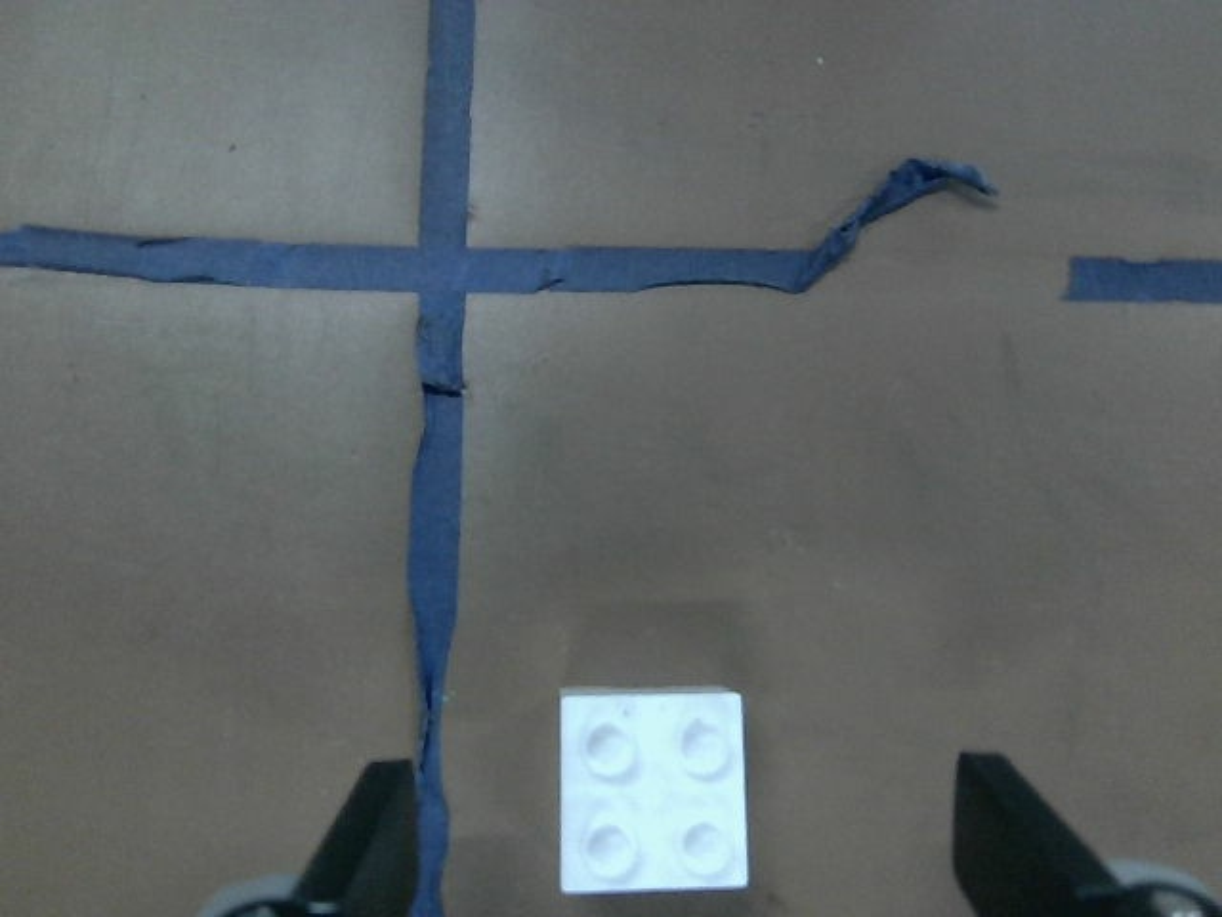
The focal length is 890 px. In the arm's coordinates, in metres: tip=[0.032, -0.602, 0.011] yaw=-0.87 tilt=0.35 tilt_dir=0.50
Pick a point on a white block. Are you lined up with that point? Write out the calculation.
White block: at (652, 759)
Where the gripper would land: (680, 778)
Error right in the picture ≈ -0.006 m
Error up in the picture ≈ 0.004 m
Picture right, in the arm's axes = (cos(yaw), sin(yaw)) = (cos(-0.87), sin(-0.87)) = (0.645, -0.764)
Picture up, in the arm's axes = (-sin(yaw), cos(yaw)) = (0.764, 0.645)
Move = error right · picture right + error up · picture up = -0.006 · (0.645, -0.764) + 0.004 · (0.764, 0.645) = (-0.001, 0.007) m
Goal = tip + move = (0.032, -0.602) + (-0.001, 0.007) = (0.031, -0.595) m
Distance to move = √((-0.001)² + 0.007²) = 0.007 m
Lined up (within 0.02 m)? 0.007 < 0.02, so yes
